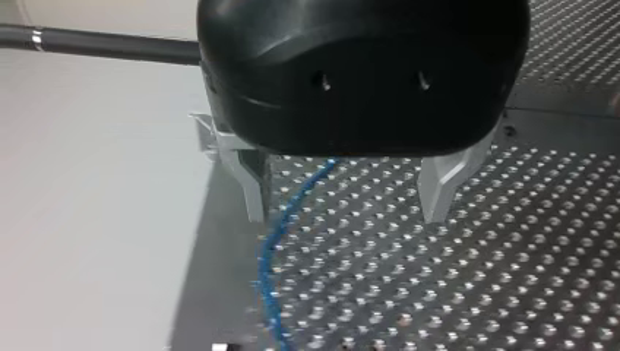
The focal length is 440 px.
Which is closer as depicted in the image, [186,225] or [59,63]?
[186,225]

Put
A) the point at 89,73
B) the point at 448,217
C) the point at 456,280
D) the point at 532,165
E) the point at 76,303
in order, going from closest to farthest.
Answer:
the point at 76,303
the point at 456,280
the point at 448,217
the point at 532,165
the point at 89,73

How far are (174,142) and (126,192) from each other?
7.0 cm

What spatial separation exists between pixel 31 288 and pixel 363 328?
0.223 m

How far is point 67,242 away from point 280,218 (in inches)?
6.12

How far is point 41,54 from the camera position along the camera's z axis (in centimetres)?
48.2

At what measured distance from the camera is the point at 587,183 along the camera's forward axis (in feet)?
1.356

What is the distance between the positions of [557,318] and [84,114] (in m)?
0.435

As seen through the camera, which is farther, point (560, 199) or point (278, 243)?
point (560, 199)

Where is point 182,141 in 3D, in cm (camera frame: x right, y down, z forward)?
(-12.4, -4.5, 41.5)

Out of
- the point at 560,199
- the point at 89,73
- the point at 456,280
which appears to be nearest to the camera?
the point at 456,280

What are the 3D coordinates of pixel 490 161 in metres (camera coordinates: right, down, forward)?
(0.166, -0.026, 0.422)

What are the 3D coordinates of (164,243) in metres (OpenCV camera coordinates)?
(-0.112, 0.040, 0.332)

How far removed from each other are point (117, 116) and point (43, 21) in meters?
0.279

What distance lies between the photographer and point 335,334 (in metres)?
0.292

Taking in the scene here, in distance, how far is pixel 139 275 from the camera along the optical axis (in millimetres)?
312

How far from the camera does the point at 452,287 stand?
32.3 centimetres

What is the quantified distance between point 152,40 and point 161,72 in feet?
0.335

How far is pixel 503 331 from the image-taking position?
0.995 feet

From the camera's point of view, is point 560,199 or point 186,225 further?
point 560,199

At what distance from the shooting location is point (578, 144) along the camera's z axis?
451 mm

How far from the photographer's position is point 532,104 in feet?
1.614

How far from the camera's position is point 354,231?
13.85 inches
